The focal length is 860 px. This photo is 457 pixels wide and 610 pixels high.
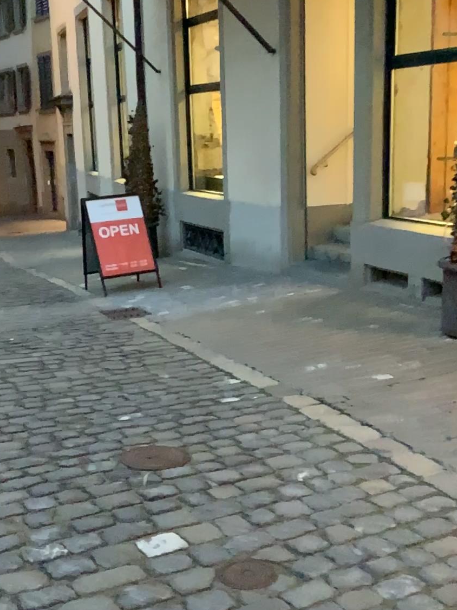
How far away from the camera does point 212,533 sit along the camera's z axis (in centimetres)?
305

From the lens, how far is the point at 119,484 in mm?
3483

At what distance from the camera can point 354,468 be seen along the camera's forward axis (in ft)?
11.9

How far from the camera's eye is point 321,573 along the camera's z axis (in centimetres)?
274

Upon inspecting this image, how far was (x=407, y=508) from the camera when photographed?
3193 mm

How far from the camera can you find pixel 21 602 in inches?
102

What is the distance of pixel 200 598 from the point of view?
103 inches
